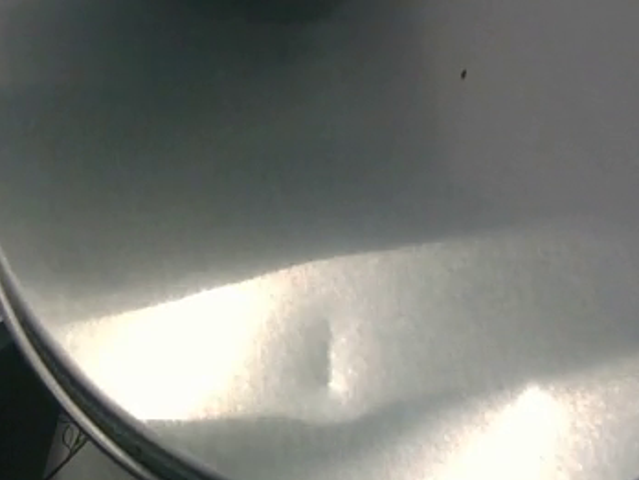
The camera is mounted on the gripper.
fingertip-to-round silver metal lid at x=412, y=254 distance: 8.9 cm
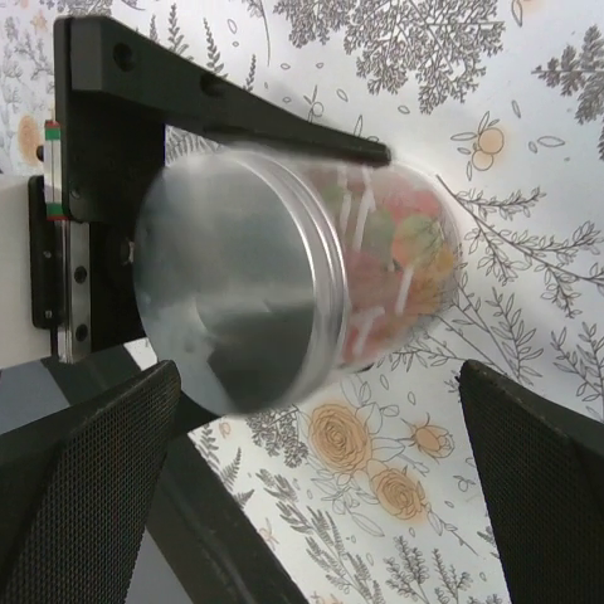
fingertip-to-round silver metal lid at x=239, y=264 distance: 3.9 cm
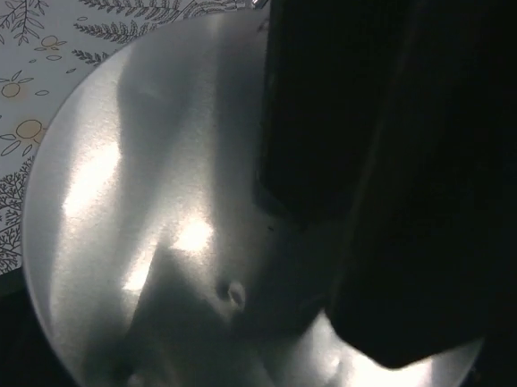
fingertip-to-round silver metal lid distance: 9.4 cm
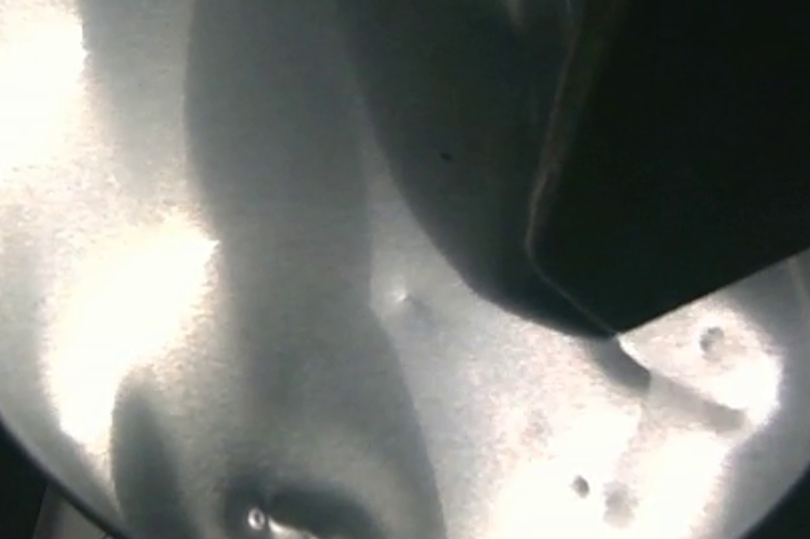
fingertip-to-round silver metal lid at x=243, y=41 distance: 9.1 cm
